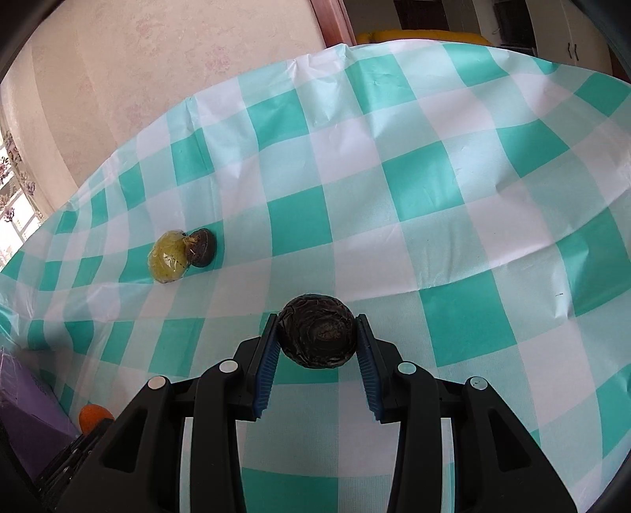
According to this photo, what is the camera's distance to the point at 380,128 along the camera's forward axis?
195 millimetres

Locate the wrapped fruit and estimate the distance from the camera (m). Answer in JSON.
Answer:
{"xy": [168, 257], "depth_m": 0.230}

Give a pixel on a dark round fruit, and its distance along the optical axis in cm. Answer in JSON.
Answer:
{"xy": [317, 336], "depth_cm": 10.8}

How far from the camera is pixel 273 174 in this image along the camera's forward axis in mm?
227

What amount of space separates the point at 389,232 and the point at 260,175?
0.138 metres

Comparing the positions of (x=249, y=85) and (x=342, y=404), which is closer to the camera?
(x=342, y=404)

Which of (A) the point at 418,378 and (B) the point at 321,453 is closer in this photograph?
(A) the point at 418,378

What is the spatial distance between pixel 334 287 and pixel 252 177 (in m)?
0.143

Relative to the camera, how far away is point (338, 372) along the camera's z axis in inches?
5.22

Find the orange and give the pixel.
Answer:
(92,417)

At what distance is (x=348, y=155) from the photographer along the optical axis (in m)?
0.208

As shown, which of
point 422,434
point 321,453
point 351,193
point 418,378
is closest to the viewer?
point 422,434

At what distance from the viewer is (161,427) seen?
46mm

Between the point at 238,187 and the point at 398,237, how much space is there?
17.0 cm

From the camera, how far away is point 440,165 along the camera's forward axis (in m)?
0.166

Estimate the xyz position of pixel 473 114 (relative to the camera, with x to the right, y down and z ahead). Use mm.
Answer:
(137, -129, 152)

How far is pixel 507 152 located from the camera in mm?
142

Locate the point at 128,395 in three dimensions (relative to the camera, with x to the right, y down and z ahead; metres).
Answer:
(-0.175, 0.124, 0.147)

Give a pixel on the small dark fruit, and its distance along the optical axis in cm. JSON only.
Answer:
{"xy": [203, 248], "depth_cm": 22.7}

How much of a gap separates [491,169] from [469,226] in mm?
58

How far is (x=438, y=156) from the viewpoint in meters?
0.166
